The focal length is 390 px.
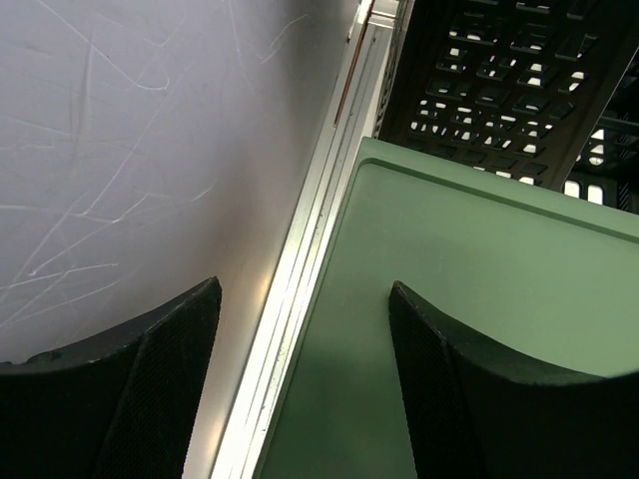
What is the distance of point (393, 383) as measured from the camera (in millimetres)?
142

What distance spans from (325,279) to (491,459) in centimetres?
9.4

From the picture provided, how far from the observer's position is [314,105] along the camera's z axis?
1.153 feet

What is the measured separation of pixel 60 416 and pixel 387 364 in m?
0.107

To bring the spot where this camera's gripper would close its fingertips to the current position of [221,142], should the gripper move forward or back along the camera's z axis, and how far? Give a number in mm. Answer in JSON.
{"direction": "forward", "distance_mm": 24}

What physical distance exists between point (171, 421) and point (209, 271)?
4.05 inches

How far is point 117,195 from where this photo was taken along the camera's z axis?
112mm

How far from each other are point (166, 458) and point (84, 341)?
3.9cm

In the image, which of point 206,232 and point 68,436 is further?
point 206,232

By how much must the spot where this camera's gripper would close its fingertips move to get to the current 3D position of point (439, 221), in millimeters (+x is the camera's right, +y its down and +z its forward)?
(55, -26, 9)

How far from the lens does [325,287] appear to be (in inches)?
5.96

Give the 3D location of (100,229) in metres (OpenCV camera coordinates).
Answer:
(-0.061, -0.004, 0.108)

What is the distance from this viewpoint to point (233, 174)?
0.197 m

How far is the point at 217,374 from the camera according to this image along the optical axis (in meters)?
0.273

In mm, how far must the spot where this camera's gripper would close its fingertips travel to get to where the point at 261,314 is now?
226

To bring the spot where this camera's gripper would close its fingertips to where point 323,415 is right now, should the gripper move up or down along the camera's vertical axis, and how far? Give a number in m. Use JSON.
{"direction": "down", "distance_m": 0.044}

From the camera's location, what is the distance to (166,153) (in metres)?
0.131

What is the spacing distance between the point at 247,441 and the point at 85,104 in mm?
325

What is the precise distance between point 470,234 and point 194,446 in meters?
0.237

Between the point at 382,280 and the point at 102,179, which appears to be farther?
the point at 382,280

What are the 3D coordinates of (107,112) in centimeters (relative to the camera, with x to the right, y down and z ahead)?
(-5.3, -3.3, 9.8)

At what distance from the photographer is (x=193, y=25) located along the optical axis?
0.411 ft

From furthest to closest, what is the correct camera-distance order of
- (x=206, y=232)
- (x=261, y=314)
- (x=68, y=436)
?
(x=261, y=314) > (x=206, y=232) > (x=68, y=436)

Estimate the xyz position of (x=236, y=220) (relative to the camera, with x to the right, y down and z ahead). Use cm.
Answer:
(-4.6, -1.2, 22.1)

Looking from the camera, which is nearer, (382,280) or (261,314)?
(382,280)

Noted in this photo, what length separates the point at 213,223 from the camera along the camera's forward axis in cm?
18.8

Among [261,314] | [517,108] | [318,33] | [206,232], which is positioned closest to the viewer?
[206,232]
